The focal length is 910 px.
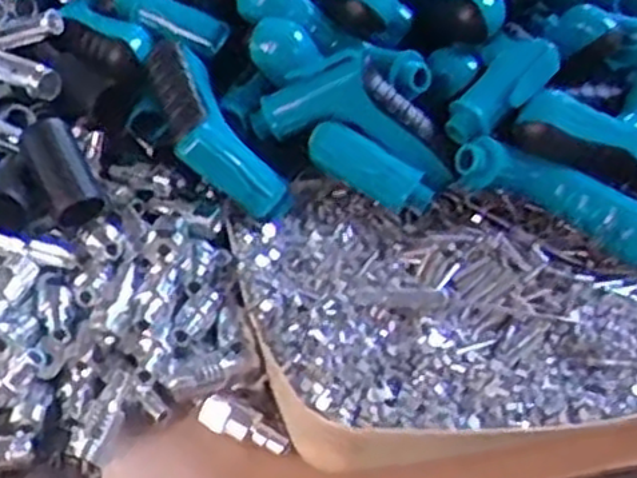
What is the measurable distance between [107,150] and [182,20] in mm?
110

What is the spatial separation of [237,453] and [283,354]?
6.2 cm

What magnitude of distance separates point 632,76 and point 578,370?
0.308m

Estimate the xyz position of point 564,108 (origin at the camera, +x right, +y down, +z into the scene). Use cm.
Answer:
(16.9, -8.9, 62.3)

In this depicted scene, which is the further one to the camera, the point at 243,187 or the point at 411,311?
the point at 243,187

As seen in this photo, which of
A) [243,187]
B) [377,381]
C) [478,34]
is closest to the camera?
[377,381]

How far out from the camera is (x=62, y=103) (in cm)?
66.9

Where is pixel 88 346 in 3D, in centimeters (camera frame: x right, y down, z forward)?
(-13.2, 6.2, 52.1)

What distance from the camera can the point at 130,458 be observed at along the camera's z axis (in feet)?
1.658

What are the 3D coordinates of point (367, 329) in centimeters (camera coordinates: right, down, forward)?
(2.8, 5.2, 52.2)

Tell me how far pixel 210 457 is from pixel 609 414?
0.741ft

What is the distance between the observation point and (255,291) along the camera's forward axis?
1.831 feet

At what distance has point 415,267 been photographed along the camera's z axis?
0.558 meters

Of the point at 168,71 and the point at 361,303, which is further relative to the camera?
the point at 168,71

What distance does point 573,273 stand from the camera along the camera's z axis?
60.5 cm

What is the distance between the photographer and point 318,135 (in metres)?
0.609

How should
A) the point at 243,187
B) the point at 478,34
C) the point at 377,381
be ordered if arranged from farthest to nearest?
1. the point at 478,34
2. the point at 243,187
3. the point at 377,381

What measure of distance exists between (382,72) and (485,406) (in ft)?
0.804

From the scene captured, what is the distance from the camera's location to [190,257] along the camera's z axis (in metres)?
0.563

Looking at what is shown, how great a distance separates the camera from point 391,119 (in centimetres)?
61.7

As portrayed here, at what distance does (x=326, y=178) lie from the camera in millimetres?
643

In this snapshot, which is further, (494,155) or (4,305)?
(494,155)

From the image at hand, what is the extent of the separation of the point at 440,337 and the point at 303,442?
3.83 inches
